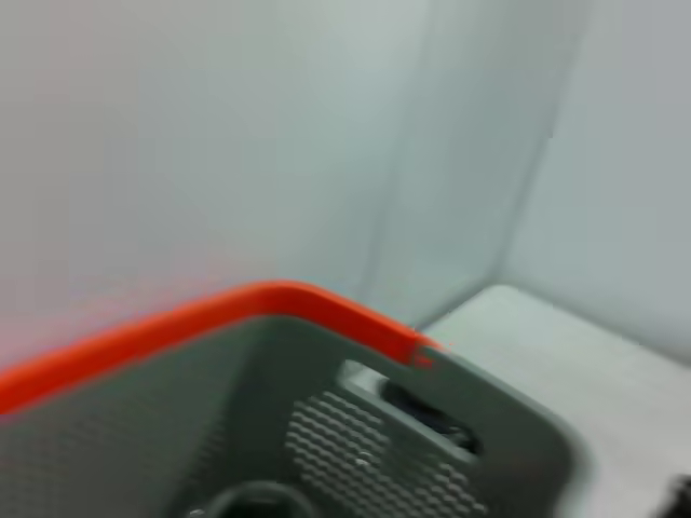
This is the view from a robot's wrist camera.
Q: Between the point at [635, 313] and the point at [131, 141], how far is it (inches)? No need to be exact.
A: about 29 inches
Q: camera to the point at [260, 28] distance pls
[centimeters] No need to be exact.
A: about 39 centimeters
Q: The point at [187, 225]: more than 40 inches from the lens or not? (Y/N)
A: N
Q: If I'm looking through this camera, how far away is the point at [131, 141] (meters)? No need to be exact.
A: about 0.35 meters
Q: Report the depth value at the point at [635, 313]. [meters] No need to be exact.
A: about 0.87 meters
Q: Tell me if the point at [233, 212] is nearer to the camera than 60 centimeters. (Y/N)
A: Y
